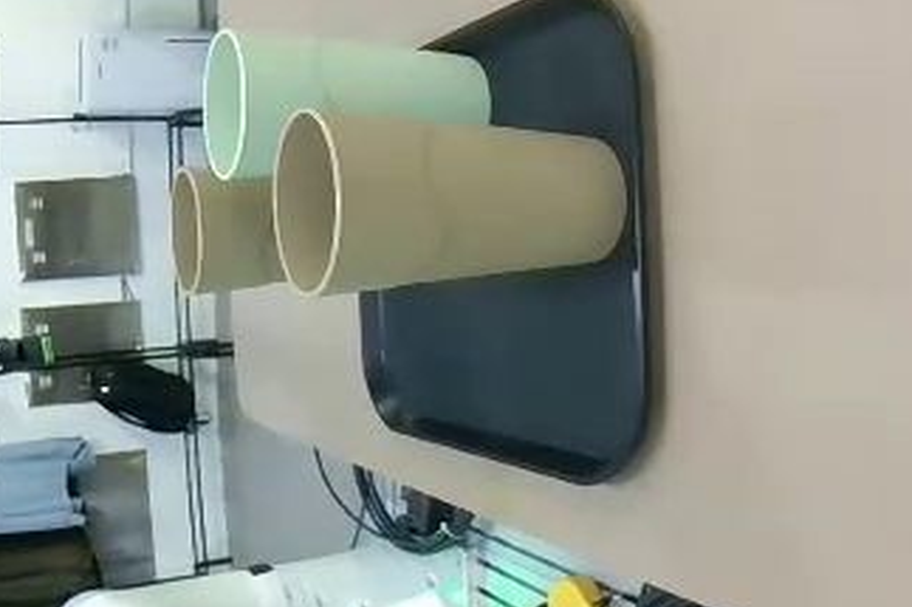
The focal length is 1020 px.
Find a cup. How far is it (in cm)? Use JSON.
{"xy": [261, 77], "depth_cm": 52.2}
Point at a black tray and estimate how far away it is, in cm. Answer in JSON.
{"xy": [523, 368], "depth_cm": 59.7}
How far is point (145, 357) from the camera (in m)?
4.30
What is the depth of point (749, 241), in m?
0.42
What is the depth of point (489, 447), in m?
0.62
